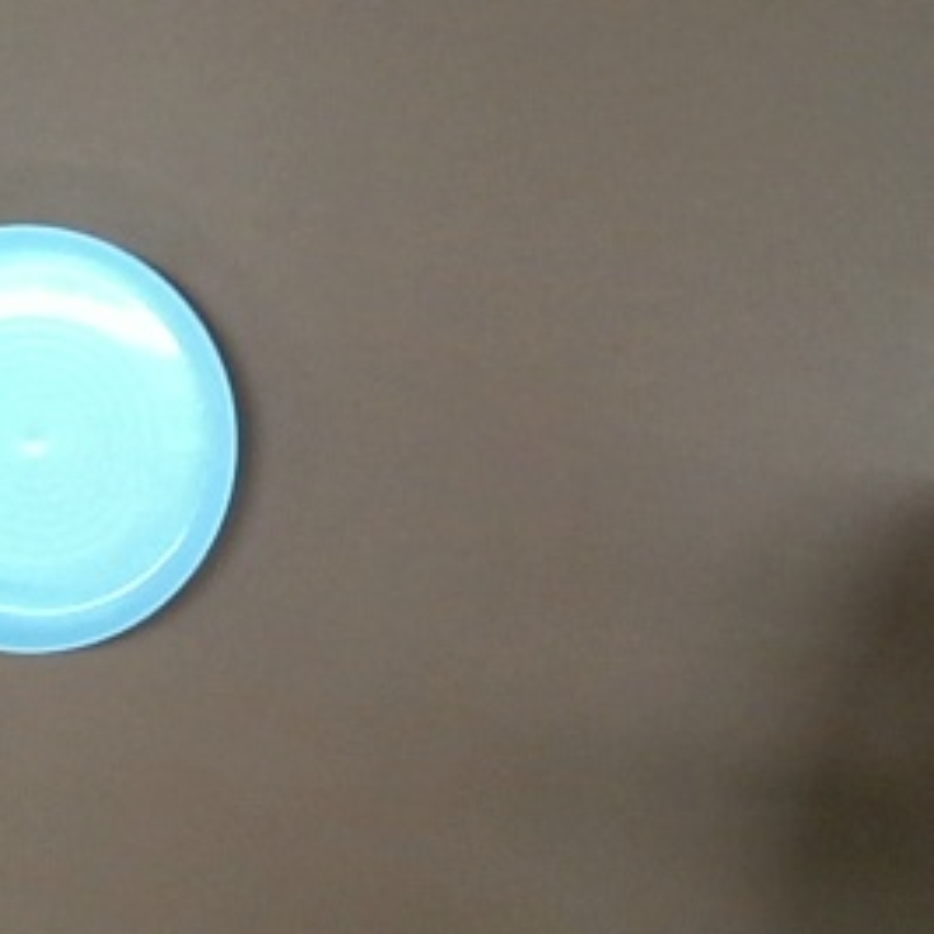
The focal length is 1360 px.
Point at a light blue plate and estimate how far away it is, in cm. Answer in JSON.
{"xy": [26, 446], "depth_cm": 60.2}
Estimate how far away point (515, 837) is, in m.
0.616
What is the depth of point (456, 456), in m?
0.600
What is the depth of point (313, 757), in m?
0.617
